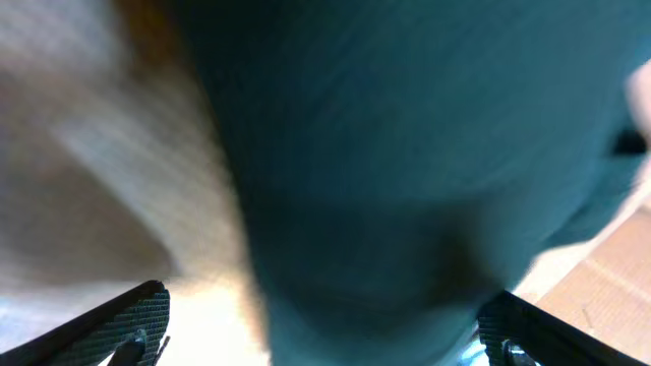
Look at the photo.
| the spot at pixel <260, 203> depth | 10.1 centimeters. |
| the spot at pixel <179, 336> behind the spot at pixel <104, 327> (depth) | 5.1 centimeters. |
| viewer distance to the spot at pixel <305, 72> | 8.2 centimeters. |
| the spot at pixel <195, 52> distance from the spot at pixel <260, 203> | 4.8 centimeters. |
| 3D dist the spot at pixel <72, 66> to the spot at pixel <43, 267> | 5.0 centimeters. |
